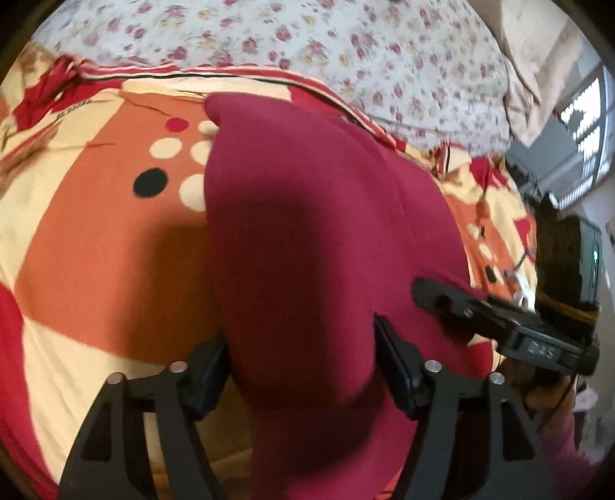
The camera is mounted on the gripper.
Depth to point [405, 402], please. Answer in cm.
Depth: 6.6 centimeters.
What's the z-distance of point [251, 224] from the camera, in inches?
It's roughly 3.4 inches from the lens.
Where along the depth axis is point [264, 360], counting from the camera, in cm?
It's about 8.4 centimeters away.
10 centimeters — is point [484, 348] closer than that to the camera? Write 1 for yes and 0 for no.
0
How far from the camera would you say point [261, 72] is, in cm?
Approximately 28.5 centimeters.
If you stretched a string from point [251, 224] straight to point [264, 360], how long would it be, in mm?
The distance is about 52 millimeters.
